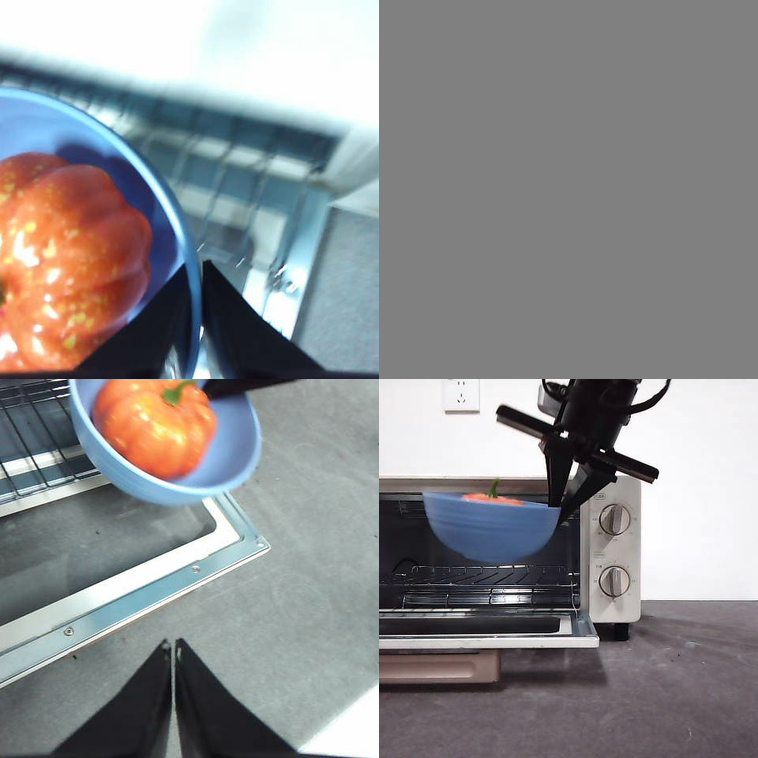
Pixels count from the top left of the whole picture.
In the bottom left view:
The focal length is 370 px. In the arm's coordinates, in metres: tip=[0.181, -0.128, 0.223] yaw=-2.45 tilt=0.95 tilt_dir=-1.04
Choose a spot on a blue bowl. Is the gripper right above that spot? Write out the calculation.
Blue bowl: pixel (225, 461)
Where the gripper would land: (117, 738)
Gap right in the picture ≈ 0.056 m
Gap up in the picture ≈ 0.181 m
Picture right, in the arm's axes = (cos(yaw), sin(yaw)) = (cos(-2.45), sin(-2.45)) = (-0.770, -0.638)
Picture up, in the arm's axes = (-sin(yaw), cos(yaw)) = (0.638, -0.770)
Move = gap right * picture right + gap up * picture up = 0.056 * (-0.770, -0.638) + 0.181 * (0.638, -0.770) = (0.072, -0.175) m
Target = tip + move = (0.181, -0.128) + (0.072, -0.175) = (0.253, -0.303) m
Length of the move = sqrt(0.072^2 + (-0.175)^2) = 0.189 m
Lined up (within 0.02 m)? 0.189 >= 0.02, so no
